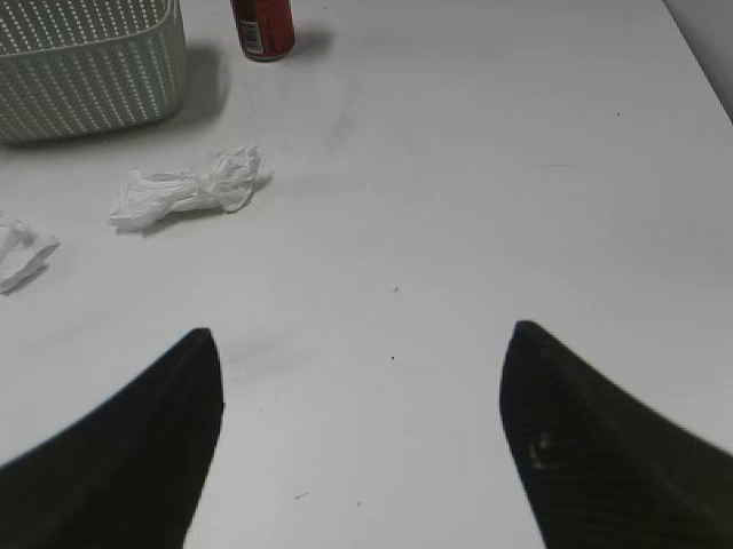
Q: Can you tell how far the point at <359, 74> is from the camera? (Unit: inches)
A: 21.0
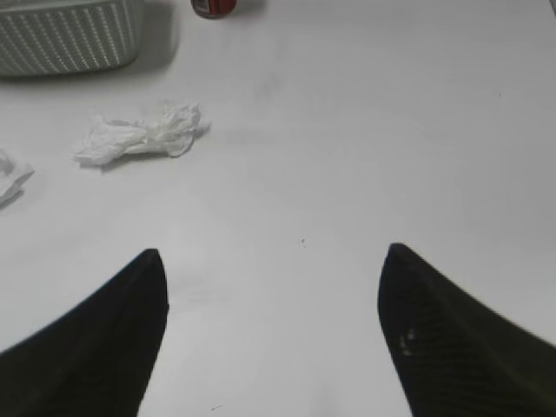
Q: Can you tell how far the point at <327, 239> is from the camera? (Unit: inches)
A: 14.1
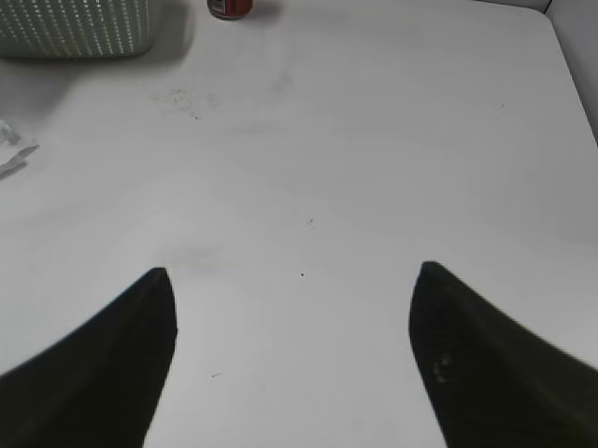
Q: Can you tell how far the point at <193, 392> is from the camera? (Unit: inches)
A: 11.7
